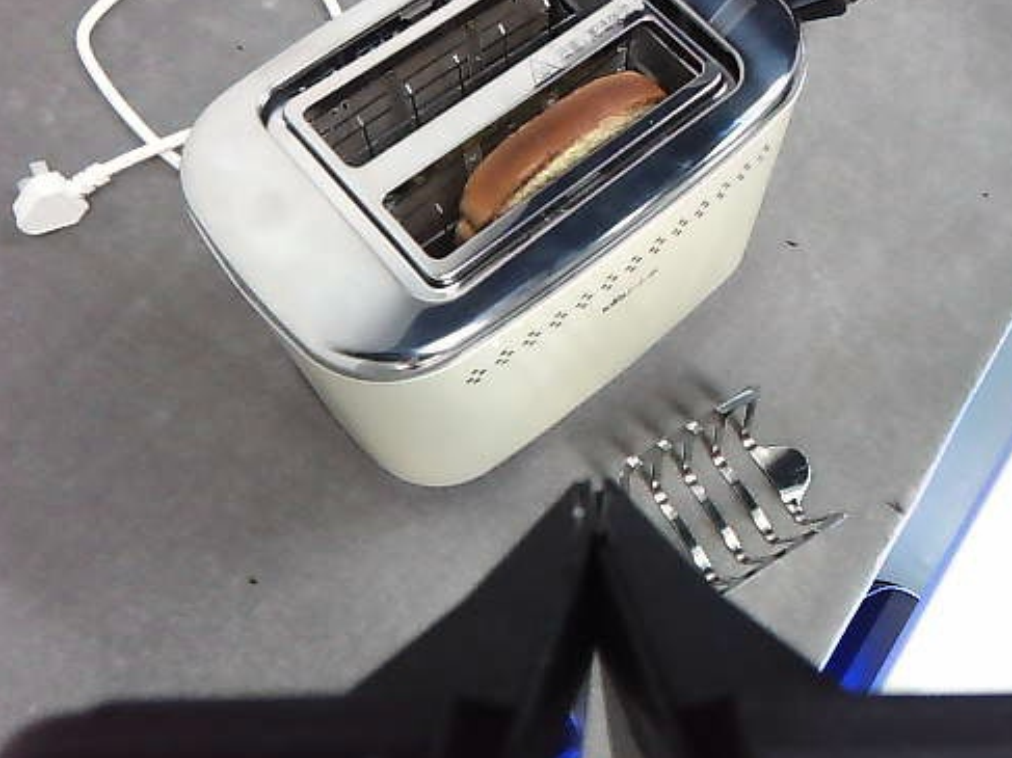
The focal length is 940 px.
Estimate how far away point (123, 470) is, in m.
0.495
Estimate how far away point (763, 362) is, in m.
0.528
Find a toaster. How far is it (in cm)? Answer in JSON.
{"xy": [445, 349], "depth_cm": 33.4}
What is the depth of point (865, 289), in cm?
54.9
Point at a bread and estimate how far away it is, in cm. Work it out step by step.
Position in the image: (551, 142)
Edges: (530, 120), (564, 169)
Size in the image = sqrt((564 - 530)^2 + (169 - 120)^2) = 60 px
Real size ≈ 2.3 cm
Distance from the camera = focal length * real size / size in the image = 940 * 2.3 / 60 = 36.0 cm
